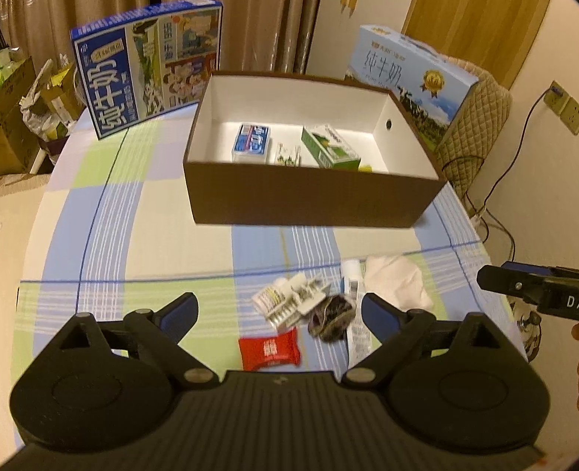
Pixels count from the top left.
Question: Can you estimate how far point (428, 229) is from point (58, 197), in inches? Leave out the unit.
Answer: 25.6

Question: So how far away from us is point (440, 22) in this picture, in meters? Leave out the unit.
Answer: 0.468

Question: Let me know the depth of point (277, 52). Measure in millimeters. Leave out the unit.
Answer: 1223

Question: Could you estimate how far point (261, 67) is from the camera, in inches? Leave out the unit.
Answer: 51.7

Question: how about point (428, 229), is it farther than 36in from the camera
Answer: no

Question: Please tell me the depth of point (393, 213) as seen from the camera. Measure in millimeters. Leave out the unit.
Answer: 390

